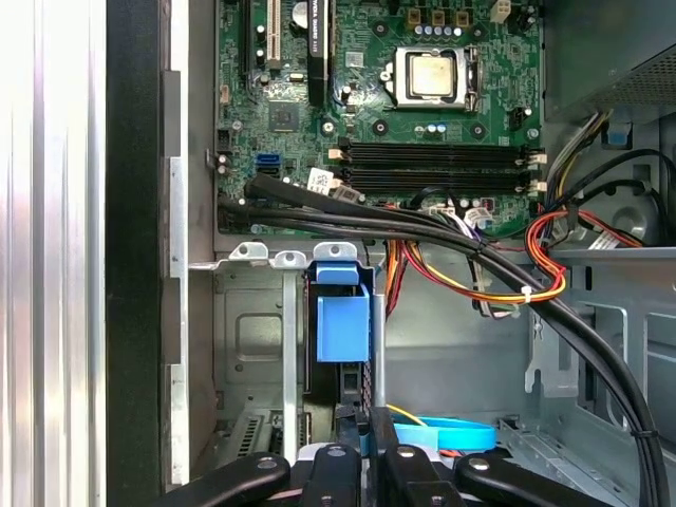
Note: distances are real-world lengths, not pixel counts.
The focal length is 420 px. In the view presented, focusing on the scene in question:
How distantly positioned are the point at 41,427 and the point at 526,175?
0.41 metres

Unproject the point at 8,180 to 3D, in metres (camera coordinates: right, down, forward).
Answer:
(-0.245, -0.059, 0.308)

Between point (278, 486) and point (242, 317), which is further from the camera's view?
point (242, 317)

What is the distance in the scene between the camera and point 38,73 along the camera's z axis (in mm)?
309

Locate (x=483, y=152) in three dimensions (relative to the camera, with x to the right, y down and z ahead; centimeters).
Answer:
(10.8, -7.9, 31.2)

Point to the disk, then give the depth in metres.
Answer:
[343, 318], 0.167 metres

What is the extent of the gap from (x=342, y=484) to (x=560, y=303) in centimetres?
19.1

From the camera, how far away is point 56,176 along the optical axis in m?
0.31

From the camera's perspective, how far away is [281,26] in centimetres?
30.4

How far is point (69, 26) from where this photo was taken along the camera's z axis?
311 mm

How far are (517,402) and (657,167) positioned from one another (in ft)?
0.73

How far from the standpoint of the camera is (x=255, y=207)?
25.5 centimetres

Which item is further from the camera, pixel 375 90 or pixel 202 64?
pixel 375 90

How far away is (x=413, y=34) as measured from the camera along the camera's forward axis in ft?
1.02

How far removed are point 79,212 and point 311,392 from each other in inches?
9.75

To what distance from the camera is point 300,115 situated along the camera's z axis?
30.7 centimetres

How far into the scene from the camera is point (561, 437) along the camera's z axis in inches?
11.70

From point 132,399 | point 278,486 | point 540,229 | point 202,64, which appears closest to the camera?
point 278,486
